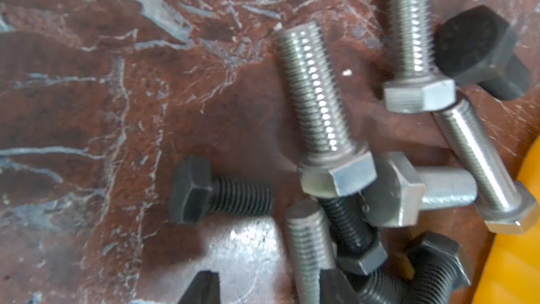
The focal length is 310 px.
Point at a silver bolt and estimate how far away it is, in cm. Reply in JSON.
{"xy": [338, 170], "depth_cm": 9.1}
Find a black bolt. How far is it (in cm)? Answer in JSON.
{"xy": [474, 40], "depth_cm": 10.6}
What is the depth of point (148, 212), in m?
0.10
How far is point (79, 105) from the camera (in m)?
0.09
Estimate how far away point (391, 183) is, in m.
0.11
